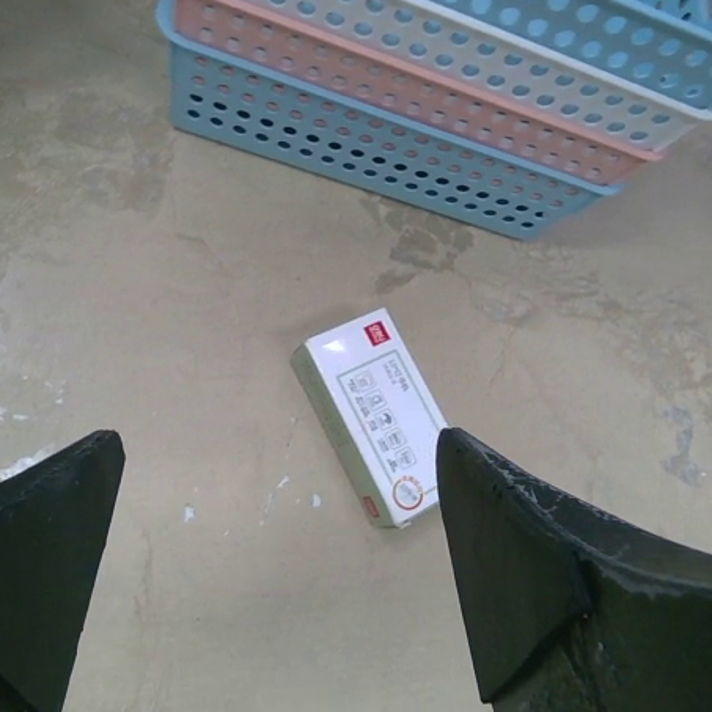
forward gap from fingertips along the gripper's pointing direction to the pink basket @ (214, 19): 0.245 meters
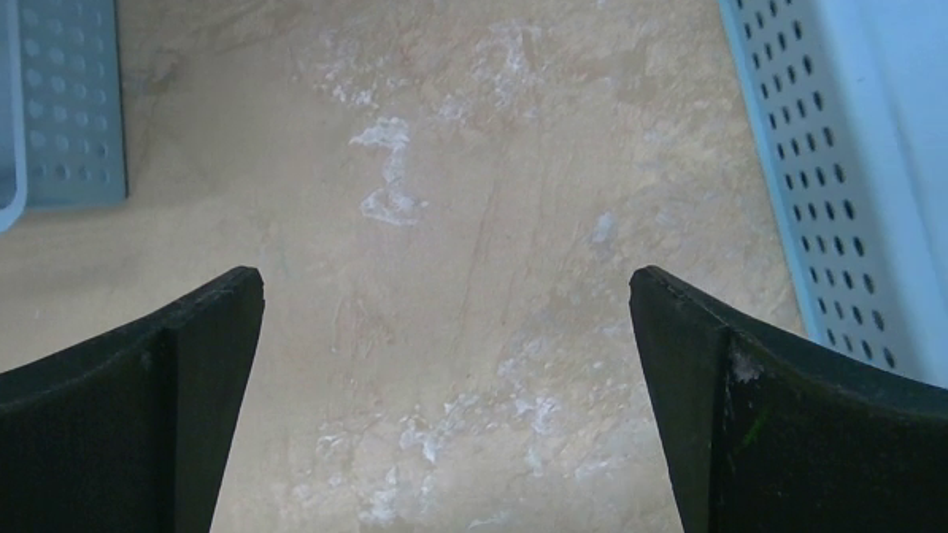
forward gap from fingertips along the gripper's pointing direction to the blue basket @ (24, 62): 0.155 meters
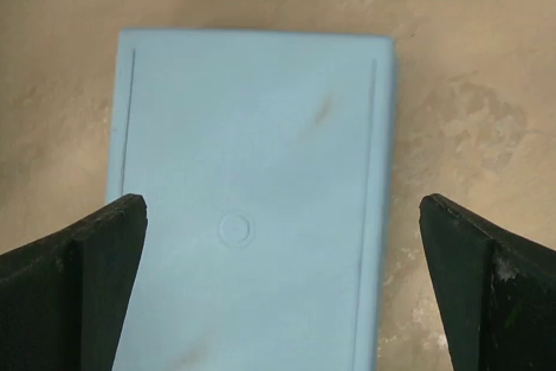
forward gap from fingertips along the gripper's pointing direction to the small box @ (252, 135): 0.121 meters
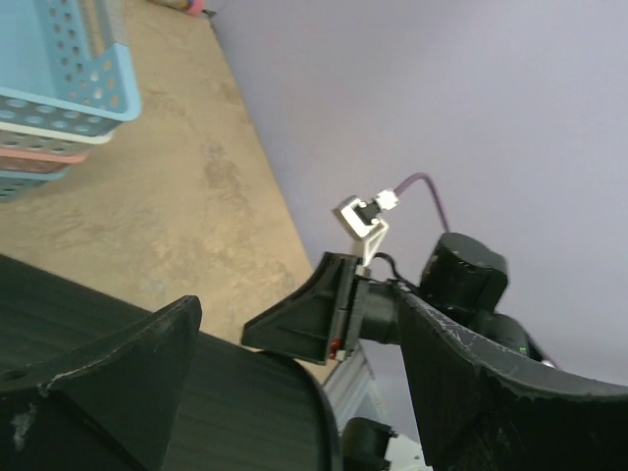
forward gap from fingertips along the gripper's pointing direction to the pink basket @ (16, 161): 0.149 meters
